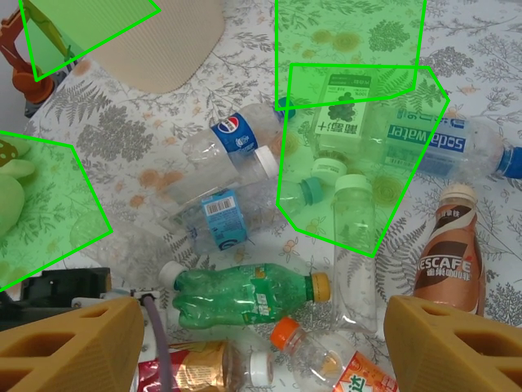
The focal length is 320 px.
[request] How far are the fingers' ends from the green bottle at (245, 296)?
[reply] 23.5cm, roughly.
